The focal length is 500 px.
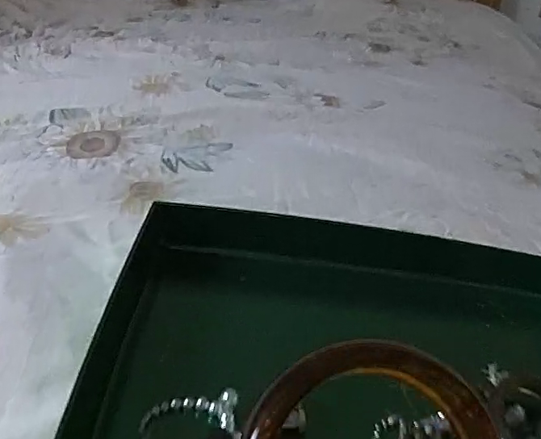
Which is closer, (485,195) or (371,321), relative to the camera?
(371,321)

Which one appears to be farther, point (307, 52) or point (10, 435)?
point (307, 52)

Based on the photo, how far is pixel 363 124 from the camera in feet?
1.798

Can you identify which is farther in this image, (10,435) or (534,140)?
(534,140)

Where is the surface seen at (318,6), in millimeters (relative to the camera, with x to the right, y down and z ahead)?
(126, -562, 1210)

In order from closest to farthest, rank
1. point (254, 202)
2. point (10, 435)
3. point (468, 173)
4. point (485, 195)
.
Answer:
point (10, 435), point (254, 202), point (485, 195), point (468, 173)

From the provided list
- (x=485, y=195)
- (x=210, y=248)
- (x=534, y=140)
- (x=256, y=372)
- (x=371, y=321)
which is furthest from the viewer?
(x=534, y=140)

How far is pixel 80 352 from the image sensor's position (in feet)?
0.758

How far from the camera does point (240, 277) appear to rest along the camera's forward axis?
0.970 ft

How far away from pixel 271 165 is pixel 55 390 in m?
0.277

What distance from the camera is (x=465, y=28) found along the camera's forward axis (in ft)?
4.077

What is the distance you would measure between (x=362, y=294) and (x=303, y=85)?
0.424 metres

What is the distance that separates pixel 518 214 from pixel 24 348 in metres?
0.407

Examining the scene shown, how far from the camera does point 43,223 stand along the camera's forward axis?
0.325 m

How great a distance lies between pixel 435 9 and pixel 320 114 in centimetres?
98.2

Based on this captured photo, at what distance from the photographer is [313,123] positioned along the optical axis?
1.734ft

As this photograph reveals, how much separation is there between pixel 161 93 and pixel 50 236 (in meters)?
0.313

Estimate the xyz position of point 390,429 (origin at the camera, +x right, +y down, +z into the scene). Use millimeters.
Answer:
(58, 97, 213)

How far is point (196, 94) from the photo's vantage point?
585 millimetres

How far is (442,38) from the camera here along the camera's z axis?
117.6cm

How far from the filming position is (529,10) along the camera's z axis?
1.707 metres

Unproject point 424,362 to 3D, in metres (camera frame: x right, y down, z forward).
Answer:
(0.042, 0.037, 0.125)

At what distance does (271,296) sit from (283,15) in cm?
101.1
